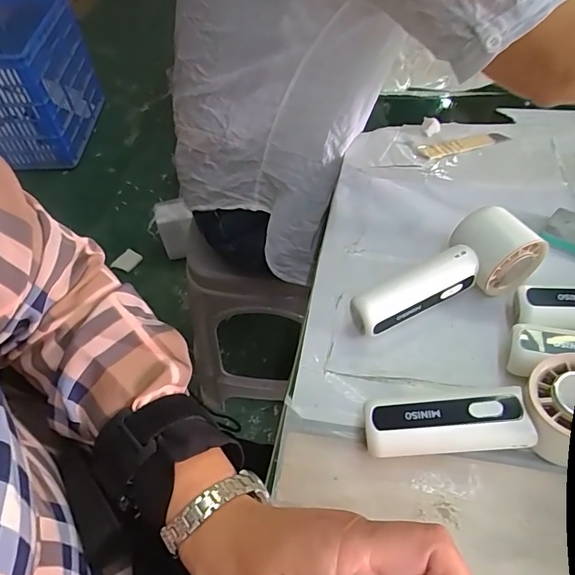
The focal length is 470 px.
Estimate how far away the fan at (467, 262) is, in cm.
37.4
